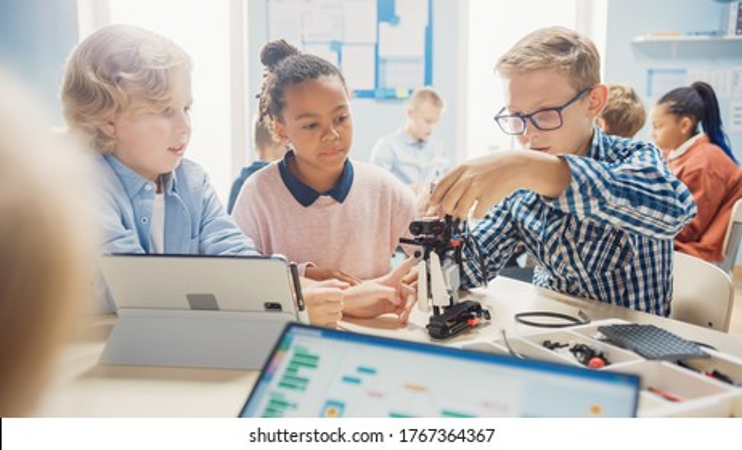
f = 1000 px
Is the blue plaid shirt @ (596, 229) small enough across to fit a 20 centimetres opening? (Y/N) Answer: N
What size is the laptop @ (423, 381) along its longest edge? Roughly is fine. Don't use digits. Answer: thirty-two centimetres
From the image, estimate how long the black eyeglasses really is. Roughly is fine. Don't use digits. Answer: fourteen centimetres
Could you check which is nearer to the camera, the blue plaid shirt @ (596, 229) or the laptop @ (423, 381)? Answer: the laptop
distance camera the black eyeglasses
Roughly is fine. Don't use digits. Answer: one hundred forty centimetres
